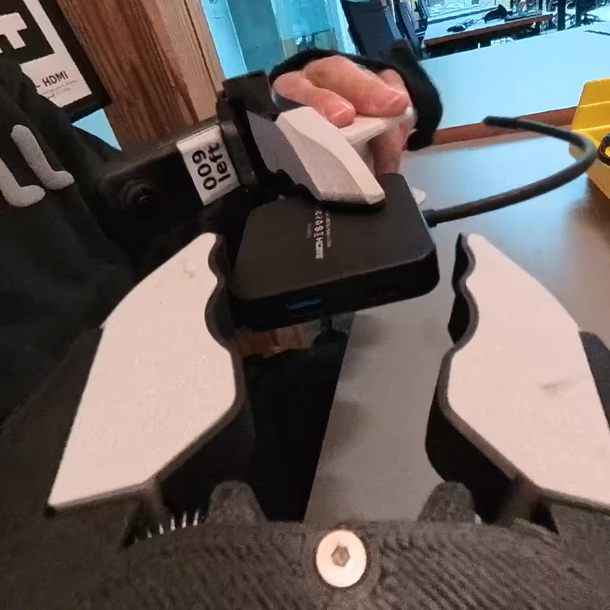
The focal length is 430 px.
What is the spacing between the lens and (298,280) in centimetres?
11.4

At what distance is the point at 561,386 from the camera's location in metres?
0.075

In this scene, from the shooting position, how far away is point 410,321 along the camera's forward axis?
33.1cm

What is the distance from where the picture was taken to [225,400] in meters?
0.077

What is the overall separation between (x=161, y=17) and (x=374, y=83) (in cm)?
66.0

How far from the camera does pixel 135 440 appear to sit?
0.072 metres

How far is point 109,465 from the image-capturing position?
6.9cm

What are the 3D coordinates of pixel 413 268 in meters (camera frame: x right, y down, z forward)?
(0.029, -0.010, 0.108)

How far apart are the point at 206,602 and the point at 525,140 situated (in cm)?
71.7

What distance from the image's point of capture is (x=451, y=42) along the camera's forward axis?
8.007 feet

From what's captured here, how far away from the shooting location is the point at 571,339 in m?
0.083

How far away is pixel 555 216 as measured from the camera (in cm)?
39.9

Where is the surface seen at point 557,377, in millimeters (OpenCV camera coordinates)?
(47, 13, 76)

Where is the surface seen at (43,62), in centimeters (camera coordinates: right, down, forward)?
(-36.8, -35.0, 60.7)
